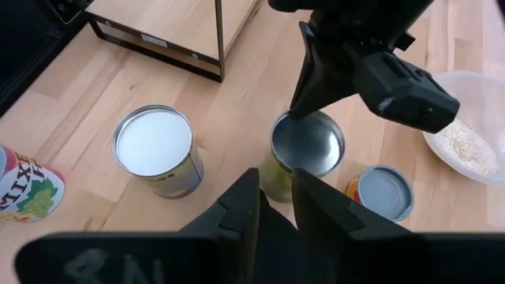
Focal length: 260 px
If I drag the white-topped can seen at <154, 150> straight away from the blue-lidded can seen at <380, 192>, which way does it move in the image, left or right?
left
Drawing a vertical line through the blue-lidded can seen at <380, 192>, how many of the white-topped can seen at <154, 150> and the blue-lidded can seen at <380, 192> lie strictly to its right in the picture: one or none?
none
